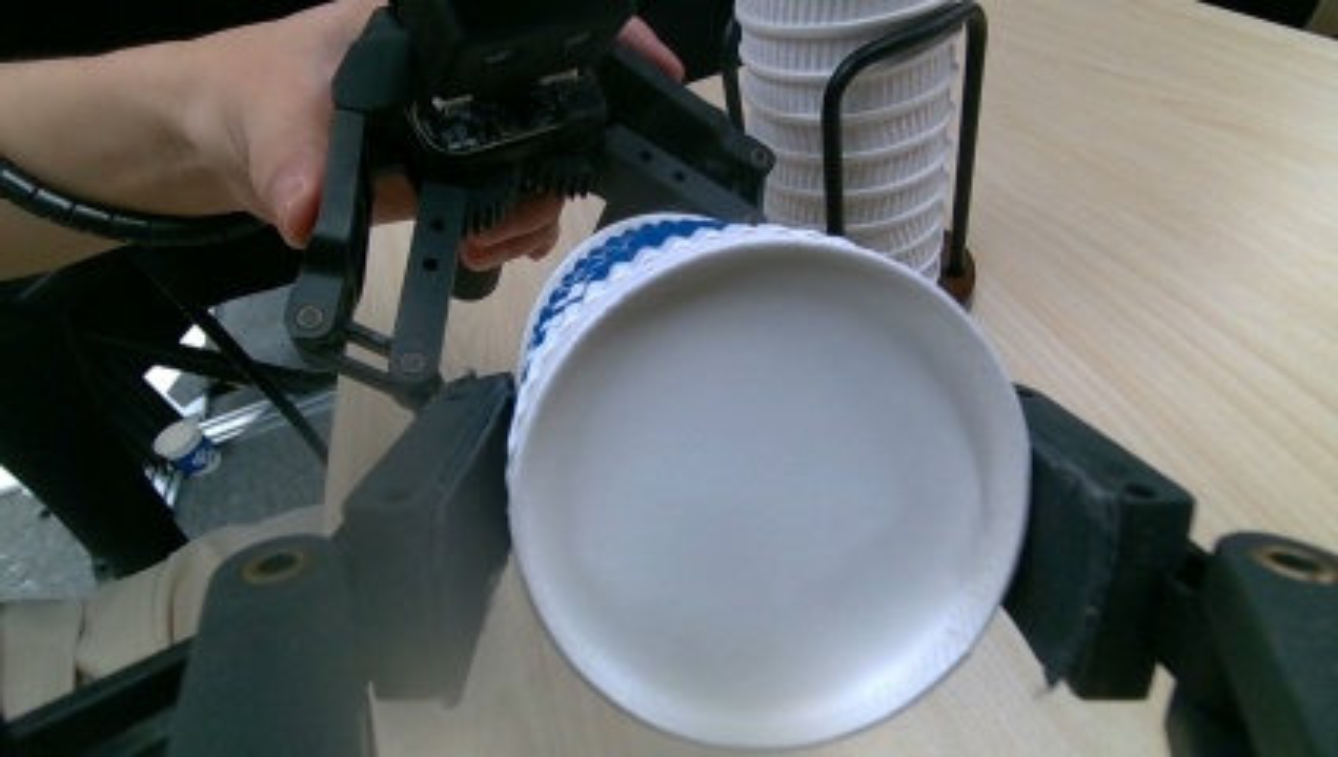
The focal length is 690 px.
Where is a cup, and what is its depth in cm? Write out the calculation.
Location: (768, 462)
Opposite edges: (510, 458), (1024, 517)
Size in the image = √((1024 - 510)² + (517 - 458)²) = 517 px
Real size ≈ 5.8 cm
Distance = focal length · real size / size in the image = 690 · 5.8 / 517 = 7.7 cm
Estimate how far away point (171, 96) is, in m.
0.200
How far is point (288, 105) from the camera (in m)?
0.169
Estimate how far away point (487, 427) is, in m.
0.082
